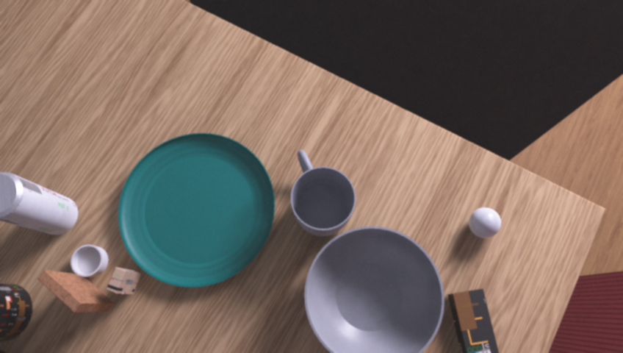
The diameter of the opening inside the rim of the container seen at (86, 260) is 3.7 cm.
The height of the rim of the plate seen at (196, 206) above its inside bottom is 1.4 cm.
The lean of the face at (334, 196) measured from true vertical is 90°.
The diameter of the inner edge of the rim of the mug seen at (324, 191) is 7.6 cm.
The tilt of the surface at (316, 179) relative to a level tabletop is 87°.
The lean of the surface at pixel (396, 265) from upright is 55°.
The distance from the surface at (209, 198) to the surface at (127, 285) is 15.2 cm.
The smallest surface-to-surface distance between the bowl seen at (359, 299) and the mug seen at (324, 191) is 0.7 cm.
